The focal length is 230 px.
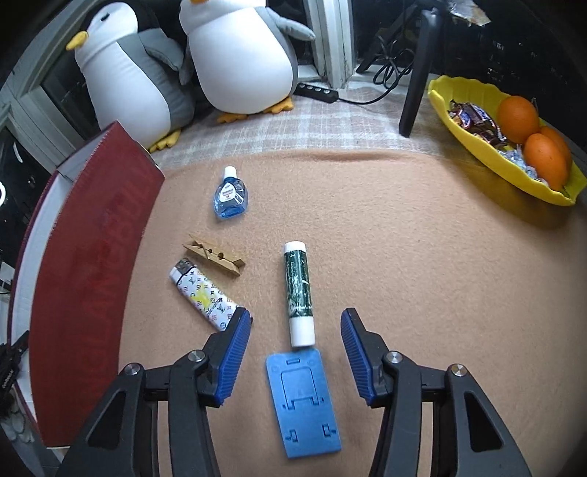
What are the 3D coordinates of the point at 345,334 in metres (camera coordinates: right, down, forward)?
(0.026, 0.041, 0.111)

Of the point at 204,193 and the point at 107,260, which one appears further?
the point at 204,193

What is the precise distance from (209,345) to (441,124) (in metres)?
0.32

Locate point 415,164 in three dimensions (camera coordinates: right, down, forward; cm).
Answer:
(11.7, -8.8, 18.5)

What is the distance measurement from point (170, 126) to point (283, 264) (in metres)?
0.27

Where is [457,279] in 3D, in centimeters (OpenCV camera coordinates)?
(12.4, 1.9, 14.0)

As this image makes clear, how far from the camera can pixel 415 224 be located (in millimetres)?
162

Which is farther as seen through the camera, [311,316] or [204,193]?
[204,193]

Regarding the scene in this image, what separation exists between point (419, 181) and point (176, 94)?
1.047ft

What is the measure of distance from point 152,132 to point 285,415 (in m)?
0.36

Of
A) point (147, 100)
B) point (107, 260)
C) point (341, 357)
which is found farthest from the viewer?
point (147, 100)

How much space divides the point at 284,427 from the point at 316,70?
1.394ft

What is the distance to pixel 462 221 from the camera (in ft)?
0.51

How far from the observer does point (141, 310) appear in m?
0.17

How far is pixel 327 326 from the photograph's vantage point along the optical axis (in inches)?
5.74

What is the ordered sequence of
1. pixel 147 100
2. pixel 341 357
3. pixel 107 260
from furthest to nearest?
pixel 147 100, pixel 107 260, pixel 341 357

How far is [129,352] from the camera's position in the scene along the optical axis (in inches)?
6.20

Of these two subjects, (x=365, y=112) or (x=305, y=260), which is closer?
(x=305, y=260)

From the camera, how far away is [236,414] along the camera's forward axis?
12.9cm

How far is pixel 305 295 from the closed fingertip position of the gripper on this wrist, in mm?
18

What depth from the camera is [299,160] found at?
0.20 m

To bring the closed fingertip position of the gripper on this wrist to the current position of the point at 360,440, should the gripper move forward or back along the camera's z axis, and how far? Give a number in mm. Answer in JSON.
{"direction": "back", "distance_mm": 19}

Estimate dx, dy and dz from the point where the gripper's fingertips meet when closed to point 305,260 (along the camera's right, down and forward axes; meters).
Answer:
(0.006, -0.033, 0.026)

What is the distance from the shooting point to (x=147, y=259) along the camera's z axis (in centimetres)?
19.2

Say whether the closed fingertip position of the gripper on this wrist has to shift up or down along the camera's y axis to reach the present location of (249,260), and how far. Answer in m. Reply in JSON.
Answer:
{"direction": "up", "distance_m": 0.032}

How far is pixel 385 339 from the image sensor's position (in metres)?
0.14

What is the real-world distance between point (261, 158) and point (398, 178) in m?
0.13
